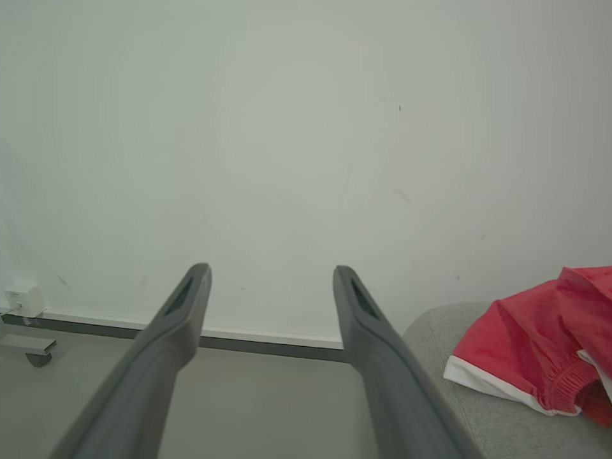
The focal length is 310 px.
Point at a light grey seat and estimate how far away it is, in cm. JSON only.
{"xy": [516, 434], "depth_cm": 25.2}
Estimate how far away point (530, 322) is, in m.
0.28
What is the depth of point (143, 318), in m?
0.89
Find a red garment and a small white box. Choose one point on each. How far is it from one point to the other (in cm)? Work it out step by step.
Red garment: pixel (606, 311), depth ≈ 21.1 cm
Small white box: pixel (25, 300), depth ≈ 89.8 cm
Difference across the image ≈ 97.6 cm
Depth difference = 89.8 - 21.1 = 68.7 cm
Total distance = sqrt(difference across the image^2 + depth difference^2) = sqrt(97.6^2 + 68.7^2) = 119.4 cm
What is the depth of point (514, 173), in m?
0.56
